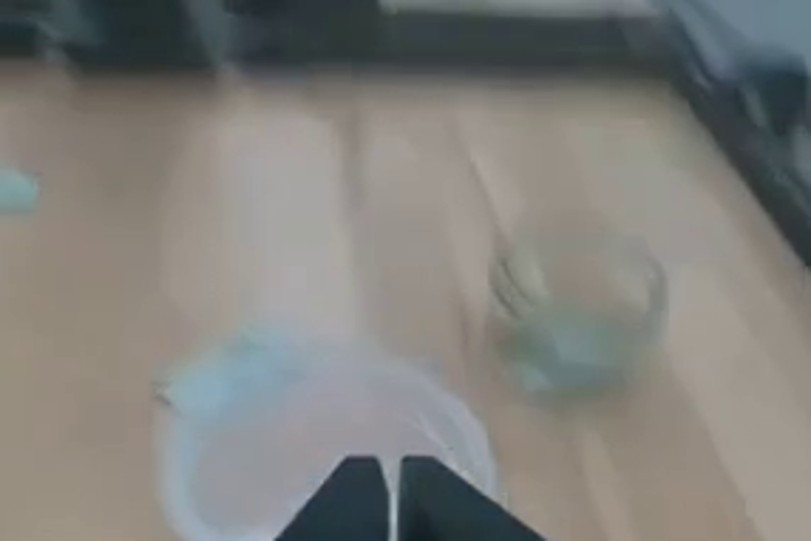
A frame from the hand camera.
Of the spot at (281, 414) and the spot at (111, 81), the spot at (281, 414) is higher.
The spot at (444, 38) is 17 millimetres above the work surface.
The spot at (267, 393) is 41 millimetres above the work surface.
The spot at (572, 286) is 39 millimetres above the work surface.
